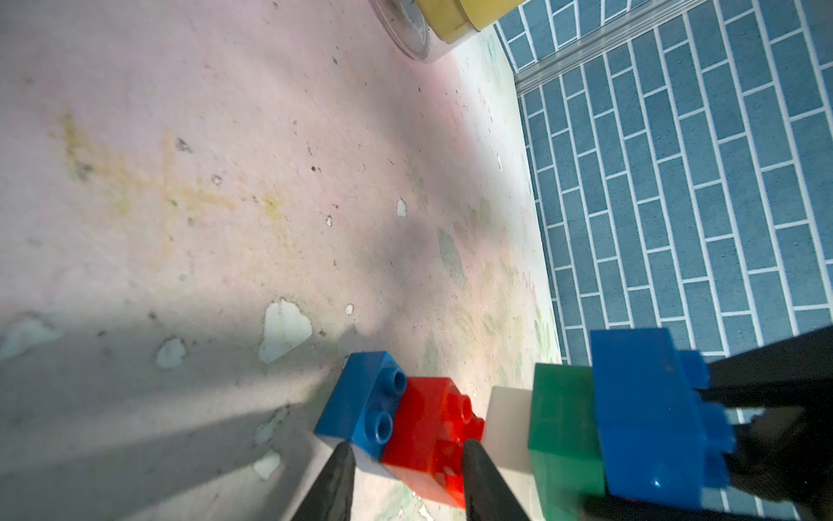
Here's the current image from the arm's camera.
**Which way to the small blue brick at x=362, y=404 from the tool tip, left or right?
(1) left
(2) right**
1

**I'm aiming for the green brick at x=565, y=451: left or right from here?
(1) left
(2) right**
2

